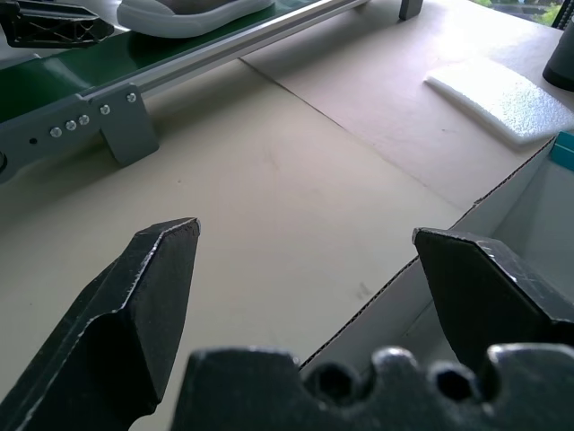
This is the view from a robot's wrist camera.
From the camera's viewpoint, the closer of the spot at pixel (307, 48) and the table at (296, 198) is the table at (296, 198).
The spot at pixel (163, 239) sits 7.7 centimetres from the camera.
The segment joining the spot at pixel (82, 92) and the table at (296, 198) has a length of 18.2 centimetres.
